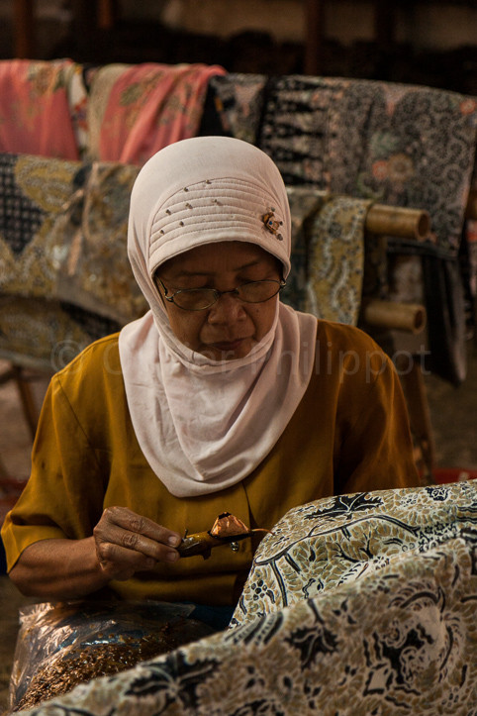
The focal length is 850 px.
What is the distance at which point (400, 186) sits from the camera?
2410 millimetres

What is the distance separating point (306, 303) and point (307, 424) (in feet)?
2.50

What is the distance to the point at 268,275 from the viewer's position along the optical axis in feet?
4.07

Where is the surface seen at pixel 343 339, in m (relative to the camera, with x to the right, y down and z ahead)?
(0.17, -0.03, 1.41)

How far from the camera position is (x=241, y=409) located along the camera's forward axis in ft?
4.36

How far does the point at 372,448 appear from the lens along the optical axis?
1359 mm

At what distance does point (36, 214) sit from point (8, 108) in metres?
0.65

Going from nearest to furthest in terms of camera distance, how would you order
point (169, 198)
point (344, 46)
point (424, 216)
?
1. point (169, 198)
2. point (424, 216)
3. point (344, 46)

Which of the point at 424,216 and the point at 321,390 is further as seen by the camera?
the point at 424,216

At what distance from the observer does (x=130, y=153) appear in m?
2.63

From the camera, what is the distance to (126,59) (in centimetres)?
405

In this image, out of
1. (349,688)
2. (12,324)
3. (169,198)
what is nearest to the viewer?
(349,688)

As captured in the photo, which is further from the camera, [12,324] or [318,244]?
[12,324]

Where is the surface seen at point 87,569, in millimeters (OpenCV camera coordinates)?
(-222, 312, 1259)

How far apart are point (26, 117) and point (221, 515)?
6.80ft

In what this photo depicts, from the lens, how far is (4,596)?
2412 mm

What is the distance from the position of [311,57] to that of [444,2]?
0.81m

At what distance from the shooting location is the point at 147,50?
13.4ft

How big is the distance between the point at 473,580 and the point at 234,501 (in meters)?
0.58

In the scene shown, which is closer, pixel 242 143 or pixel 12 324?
pixel 242 143

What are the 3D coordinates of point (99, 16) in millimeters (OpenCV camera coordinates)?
(-735, -1806, 4516)

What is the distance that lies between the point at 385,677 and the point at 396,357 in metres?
1.62

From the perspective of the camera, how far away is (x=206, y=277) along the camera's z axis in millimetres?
1198
